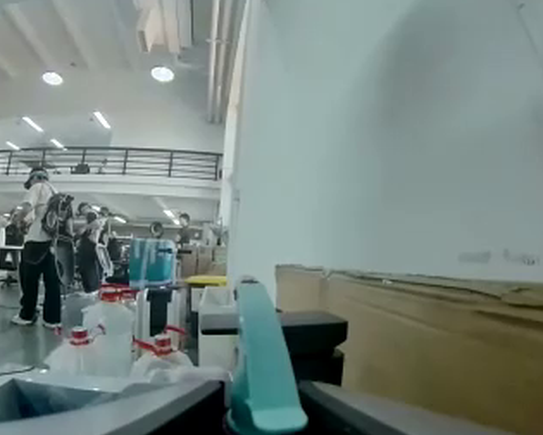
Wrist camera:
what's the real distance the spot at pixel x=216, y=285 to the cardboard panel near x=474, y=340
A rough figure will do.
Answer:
7 ft
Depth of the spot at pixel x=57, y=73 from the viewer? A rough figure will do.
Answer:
16 ft
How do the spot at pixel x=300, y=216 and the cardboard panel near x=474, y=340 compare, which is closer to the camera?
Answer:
the cardboard panel near x=474, y=340
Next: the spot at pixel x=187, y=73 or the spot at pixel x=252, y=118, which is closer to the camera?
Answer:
the spot at pixel x=252, y=118
